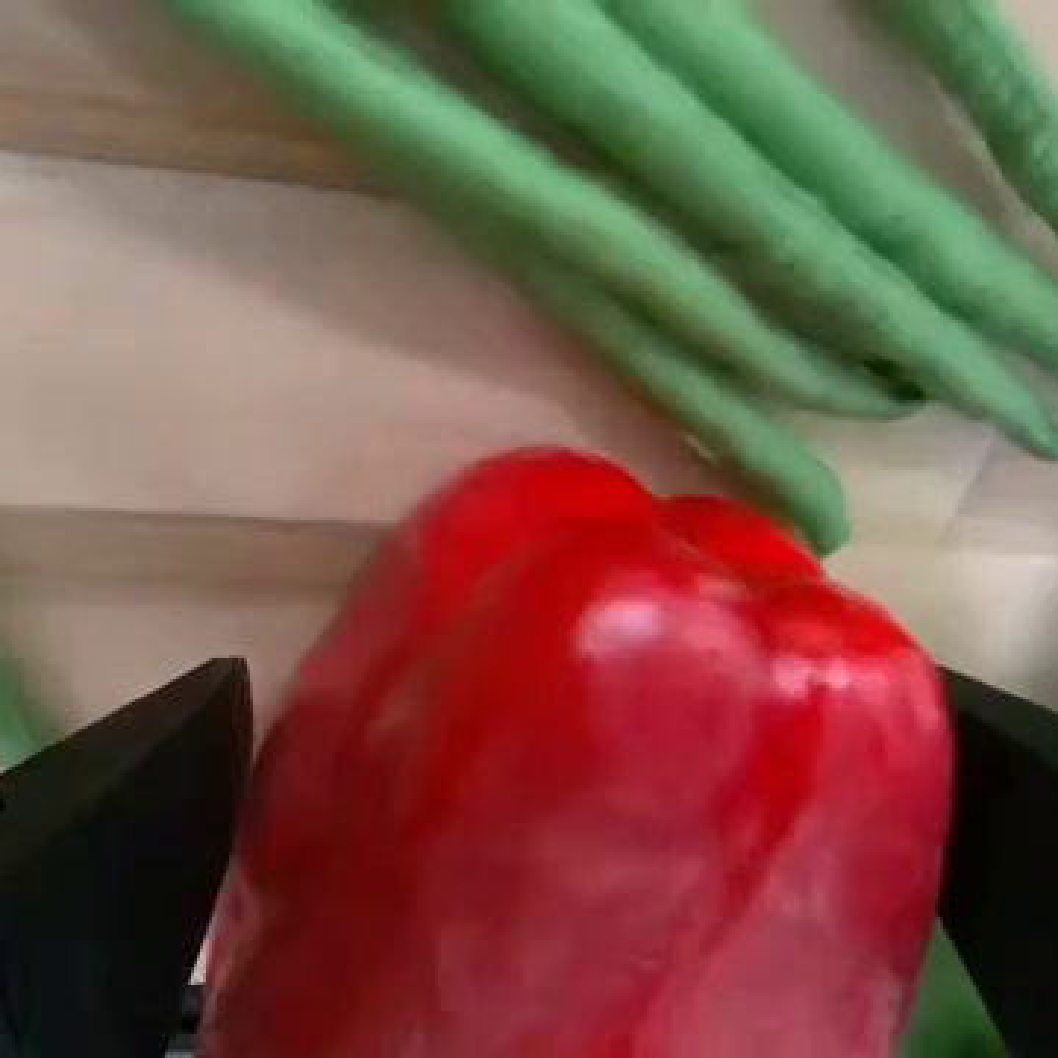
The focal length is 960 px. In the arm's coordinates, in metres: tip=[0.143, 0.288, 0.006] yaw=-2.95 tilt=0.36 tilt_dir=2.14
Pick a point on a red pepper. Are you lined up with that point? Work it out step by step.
Red pepper: pixel (598, 780)
Going straight down, the gripper lands at: (576, 689)
Error right in the picture ≈ -0.005 m, ignoring height (the point only appears right of the landing spot because of the viewpoint)
Error up in the picture ≈ 0.022 m, ignoring height (the point only appears below the landing spot because of the viewpoint)
Picture right, in the arm's axes = (cos(yaw), sin(yaw)) = (cos(-2.95), sin(-2.95)) = (-0.982, -0.190)
Picture up, in the arm's axes = (-sin(yaw), cos(yaw)) = (0.190, -0.982)
Move = error right · picture right + error up · picture up = -0.005 · (-0.982, -0.190) + 0.022 · (0.190, -0.982) = (0.009, -0.021) m
Goal = tip + move = (0.143, 0.288) + (0.009, -0.021) = (0.152, 0.267) m
Length of the move = √(0.009² + (-0.021)²) = 0.023 m
Lined up (within 0.02 m)? 0.023 ≥ 0.02, so no
